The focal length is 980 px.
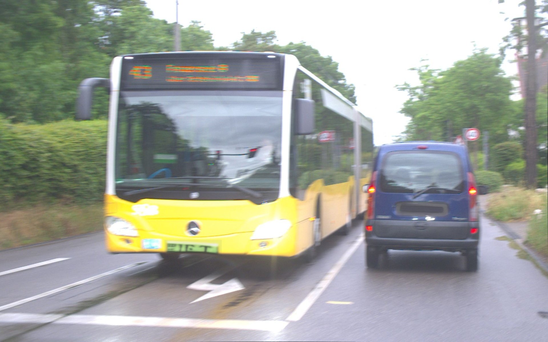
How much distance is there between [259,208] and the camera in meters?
12.3

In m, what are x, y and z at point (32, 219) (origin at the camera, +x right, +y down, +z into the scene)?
(-4.75, 1.01, 19.33)

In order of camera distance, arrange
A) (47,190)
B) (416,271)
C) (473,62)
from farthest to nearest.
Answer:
(473,62) → (47,190) → (416,271)

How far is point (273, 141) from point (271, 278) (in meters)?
2.01

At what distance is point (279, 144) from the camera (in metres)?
13.5

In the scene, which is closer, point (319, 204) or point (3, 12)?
point (319, 204)

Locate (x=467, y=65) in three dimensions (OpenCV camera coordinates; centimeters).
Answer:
(1094, -566, 5476)

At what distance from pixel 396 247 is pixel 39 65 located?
2407cm

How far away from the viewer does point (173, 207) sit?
1248 cm

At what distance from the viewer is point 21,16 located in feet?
133

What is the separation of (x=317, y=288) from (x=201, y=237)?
1883mm

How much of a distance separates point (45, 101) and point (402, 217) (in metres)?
24.4

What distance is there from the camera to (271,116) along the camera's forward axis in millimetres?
14237

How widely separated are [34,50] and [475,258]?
2743 cm

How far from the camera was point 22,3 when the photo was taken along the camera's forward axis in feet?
135

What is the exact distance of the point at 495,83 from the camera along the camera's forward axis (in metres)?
48.1

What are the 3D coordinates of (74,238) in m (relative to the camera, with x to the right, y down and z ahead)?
(-4.06, 1.45, 20.07)

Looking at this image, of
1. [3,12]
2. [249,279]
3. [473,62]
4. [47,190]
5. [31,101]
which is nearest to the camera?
[249,279]

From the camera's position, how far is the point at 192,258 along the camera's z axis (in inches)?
488

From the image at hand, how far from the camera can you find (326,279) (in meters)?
12.5

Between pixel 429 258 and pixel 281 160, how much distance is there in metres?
2.38

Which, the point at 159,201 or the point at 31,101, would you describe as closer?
the point at 159,201

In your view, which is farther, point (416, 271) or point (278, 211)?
point (416, 271)
